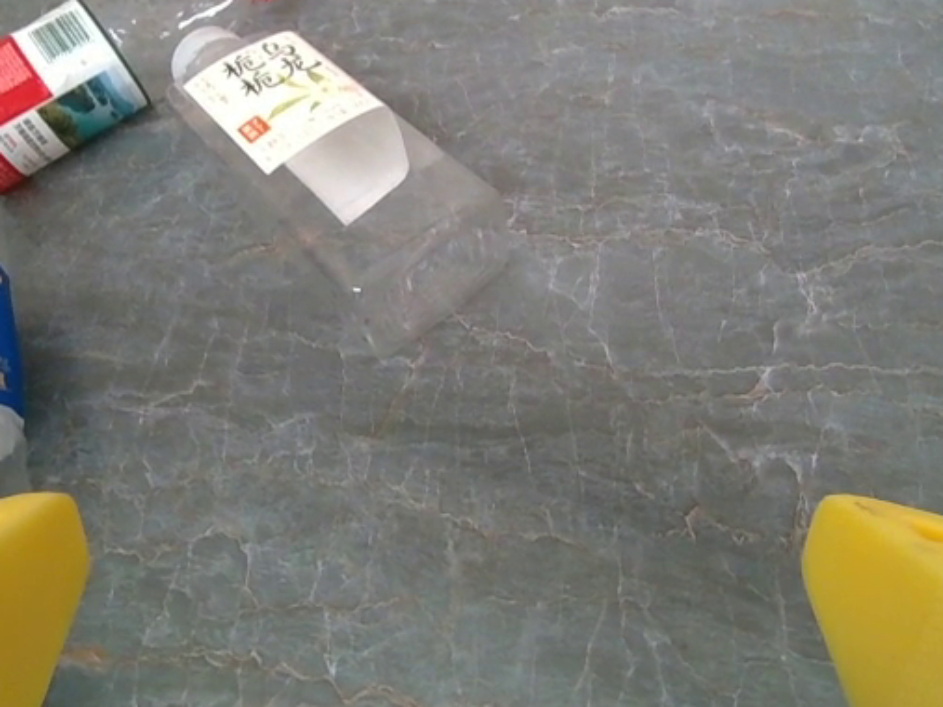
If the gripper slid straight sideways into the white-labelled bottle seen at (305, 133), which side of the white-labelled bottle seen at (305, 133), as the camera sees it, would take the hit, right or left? right
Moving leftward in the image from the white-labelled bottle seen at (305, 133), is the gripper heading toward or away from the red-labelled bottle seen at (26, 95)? toward
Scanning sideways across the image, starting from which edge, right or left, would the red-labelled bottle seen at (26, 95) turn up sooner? left
